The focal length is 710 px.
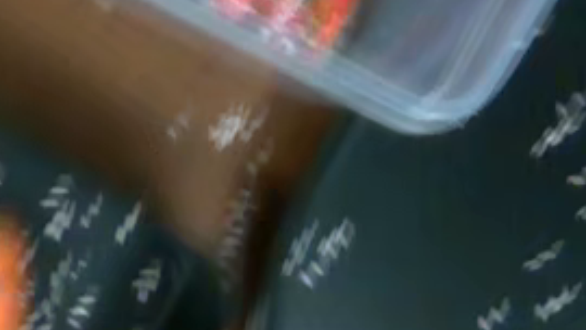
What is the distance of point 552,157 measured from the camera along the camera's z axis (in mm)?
349

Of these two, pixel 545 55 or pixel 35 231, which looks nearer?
pixel 35 231

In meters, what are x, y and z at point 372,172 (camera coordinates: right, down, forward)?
(0.032, 0.004, 0.319)

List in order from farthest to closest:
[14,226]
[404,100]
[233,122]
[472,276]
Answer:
[472,276] → [233,122] → [14,226] → [404,100]

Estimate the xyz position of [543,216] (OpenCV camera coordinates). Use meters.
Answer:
(0.111, 0.024, 0.350)

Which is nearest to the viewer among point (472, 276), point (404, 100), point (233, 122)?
point (404, 100)

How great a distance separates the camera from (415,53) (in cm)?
25.8

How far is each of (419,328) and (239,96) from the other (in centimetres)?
13.3

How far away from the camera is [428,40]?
256 mm

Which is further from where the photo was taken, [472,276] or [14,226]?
[472,276]

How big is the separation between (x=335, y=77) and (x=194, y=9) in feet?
0.144

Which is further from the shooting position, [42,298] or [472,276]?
[472,276]

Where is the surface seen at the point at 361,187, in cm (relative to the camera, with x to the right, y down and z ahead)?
(2.8, 1.0, 31.8)

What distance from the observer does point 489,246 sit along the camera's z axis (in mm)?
341

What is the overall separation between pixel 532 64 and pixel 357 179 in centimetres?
9.5

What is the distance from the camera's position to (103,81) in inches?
10.97

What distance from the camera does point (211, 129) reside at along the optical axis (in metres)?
0.296

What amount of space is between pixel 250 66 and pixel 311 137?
0.041 m

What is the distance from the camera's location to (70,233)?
275 millimetres

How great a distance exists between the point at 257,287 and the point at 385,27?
0.402 ft

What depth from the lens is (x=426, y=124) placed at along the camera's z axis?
0.217m

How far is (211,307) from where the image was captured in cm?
29.7

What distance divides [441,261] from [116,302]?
14.7 centimetres
